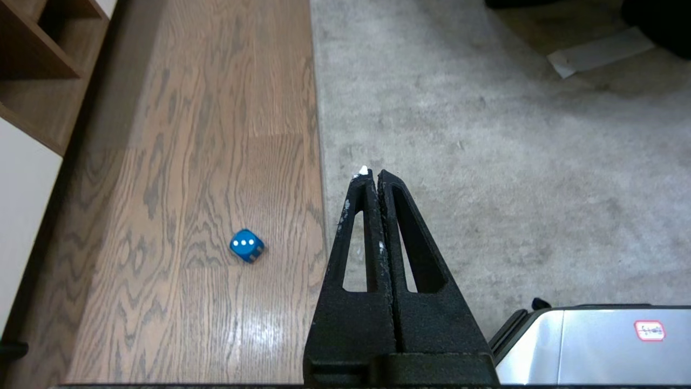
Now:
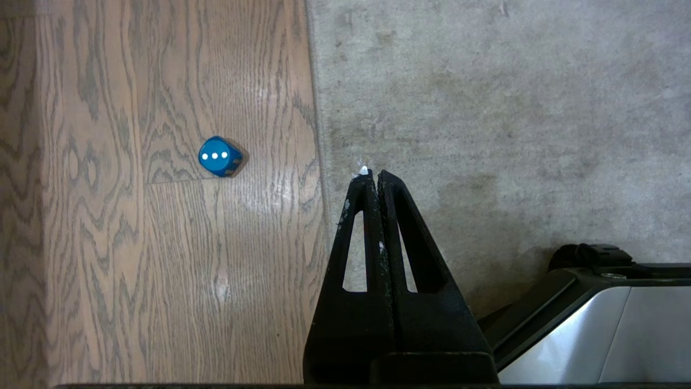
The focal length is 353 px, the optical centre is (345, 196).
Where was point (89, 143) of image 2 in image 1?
[142, 236]
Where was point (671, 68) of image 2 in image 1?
[588, 183]
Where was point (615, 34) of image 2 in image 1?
[542, 160]
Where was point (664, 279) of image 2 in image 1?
[592, 309]
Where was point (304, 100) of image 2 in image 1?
[315, 205]
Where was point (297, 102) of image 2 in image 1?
[310, 207]
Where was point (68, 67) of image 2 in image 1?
[140, 182]
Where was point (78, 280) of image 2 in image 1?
[102, 356]
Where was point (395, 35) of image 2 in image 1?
[383, 161]
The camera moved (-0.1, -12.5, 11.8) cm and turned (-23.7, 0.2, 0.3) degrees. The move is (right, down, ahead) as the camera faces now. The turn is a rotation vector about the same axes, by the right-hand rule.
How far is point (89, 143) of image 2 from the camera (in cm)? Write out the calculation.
In image 1: (142, 236)
Lens distortion: small
Without the rotation = (142, 236) rotated by (23.7, -0.2, -0.3) degrees = (132, 88)
Shift in y = 88 - 143 = -55 px
Pixels from centre = 88 - 196 = -108 px
Depth = (focal length * move down - pixels from centre * move ahead) / shift = (353 * (-12.5) - (-108) * 11.8) / (-55) = (-4412.5 - (-1274.4)) / (-55) = -3138.1 / (-55) = 57.1 cm
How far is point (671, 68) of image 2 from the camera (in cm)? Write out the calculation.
In image 1: (588, 183)
Lens distortion: small
Without the rotation = (588, 183) rotated by (23.7, -0.2, -0.3) degrees = (612, 24)
Shift in x = 612 - 671 = -59 px
Pixels from centre = 612 - 345 = 267 px
Depth = (focal length * move right - pixels from centre * move ahead) / shift = (353 * (-0.1) - 267 * 11.8) / (-59) = (-35.3 - 3150.6) / (-59) = -3185.9 / (-59) = 54.0 cm
